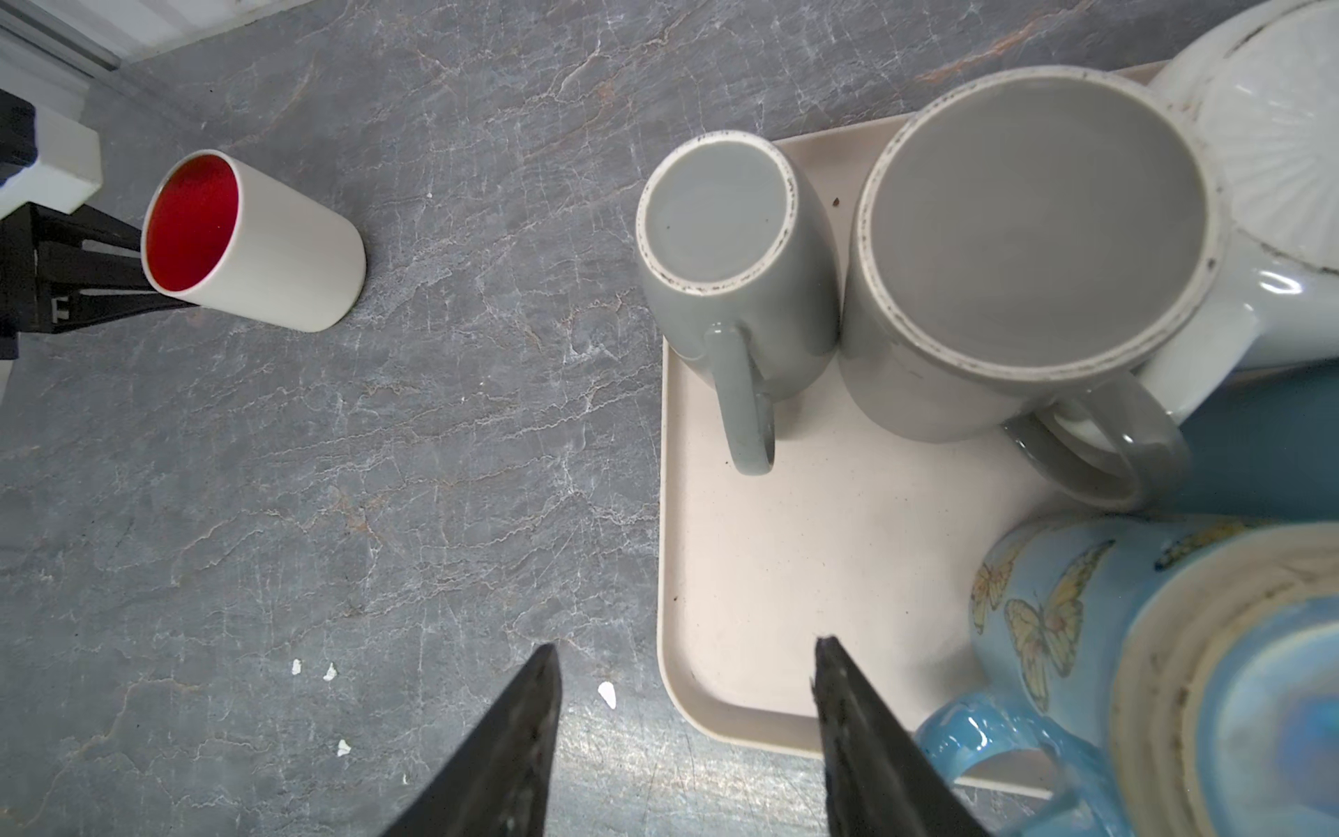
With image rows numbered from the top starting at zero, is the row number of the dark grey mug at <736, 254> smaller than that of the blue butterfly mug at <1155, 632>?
yes
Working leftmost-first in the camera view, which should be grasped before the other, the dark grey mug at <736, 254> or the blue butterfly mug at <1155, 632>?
the dark grey mug
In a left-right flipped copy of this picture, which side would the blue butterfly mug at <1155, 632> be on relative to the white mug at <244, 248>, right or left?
left
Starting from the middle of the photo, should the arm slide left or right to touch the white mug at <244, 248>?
left
